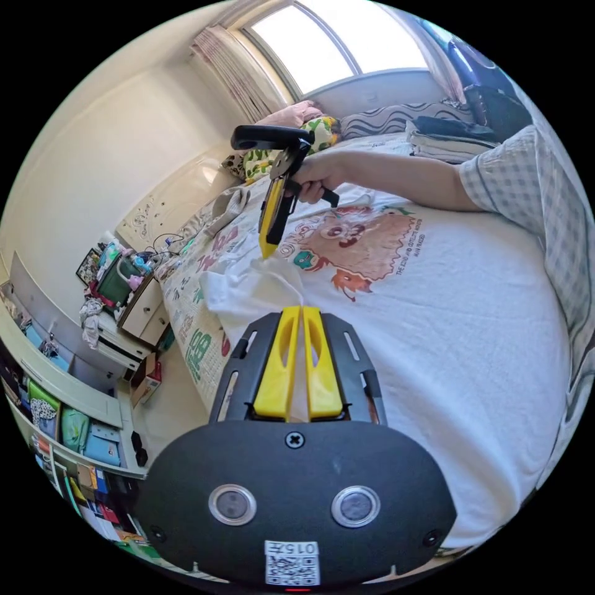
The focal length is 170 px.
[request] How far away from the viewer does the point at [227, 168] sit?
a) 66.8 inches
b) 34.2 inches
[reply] a
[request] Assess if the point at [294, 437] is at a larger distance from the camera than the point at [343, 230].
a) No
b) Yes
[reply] a
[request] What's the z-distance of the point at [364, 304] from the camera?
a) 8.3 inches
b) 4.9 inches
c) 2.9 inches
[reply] a
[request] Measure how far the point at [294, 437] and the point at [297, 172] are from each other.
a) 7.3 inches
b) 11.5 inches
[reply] b
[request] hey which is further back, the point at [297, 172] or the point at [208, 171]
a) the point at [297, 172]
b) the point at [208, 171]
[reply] b
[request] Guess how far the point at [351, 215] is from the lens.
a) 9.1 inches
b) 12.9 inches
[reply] b
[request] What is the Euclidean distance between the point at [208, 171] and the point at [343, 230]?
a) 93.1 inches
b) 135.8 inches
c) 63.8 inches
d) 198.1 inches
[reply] a
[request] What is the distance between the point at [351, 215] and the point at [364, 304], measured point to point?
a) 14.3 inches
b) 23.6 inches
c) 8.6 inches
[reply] c
